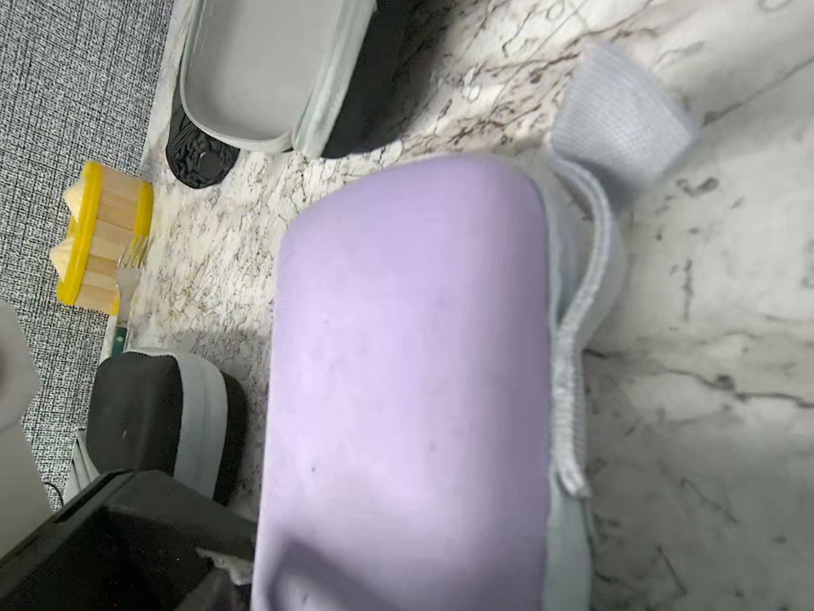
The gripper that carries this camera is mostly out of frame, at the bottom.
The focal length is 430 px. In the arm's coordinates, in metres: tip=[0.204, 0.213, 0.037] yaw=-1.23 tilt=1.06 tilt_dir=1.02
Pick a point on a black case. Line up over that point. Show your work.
Black case: pixel (149, 417)
Going straight down, the gripper lands at: (388, 600)
Gap right in the image ≈ -0.159 m
Gap up in the image ≈ 0.053 m
Image right, in the arm's axes = (cos(yaw), sin(yaw)) = (cos(-1.23), sin(-1.23)) = (0.334, -0.942)
Image up, in the arm's axes = (-sin(yaw), cos(yaw)) = (0.942, 0.334)
Move = gap right × image right + gap up × image up = -0.159 × (0.334, -0.942) + 0.053 × (0.942, 0.334) = (-0.003, 0.167) m
Target = tip + move = (0.204, 0.213) + (-0.003, 0.167) = (0.201, 0.380) m
Distance to move = √((-0.003)² + 0.167²) = 0.167 m
Already lined up (within 0.02 m)? 0.167 ≥ 0.02, so no
